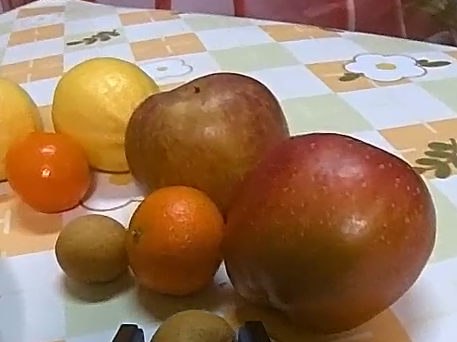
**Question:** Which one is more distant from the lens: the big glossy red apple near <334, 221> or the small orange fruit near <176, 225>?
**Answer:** the small orange fruit

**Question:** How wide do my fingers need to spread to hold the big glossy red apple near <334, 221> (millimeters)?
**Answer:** 61 millimeters

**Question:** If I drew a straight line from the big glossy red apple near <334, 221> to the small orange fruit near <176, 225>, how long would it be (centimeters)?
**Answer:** 5.7 centimeters

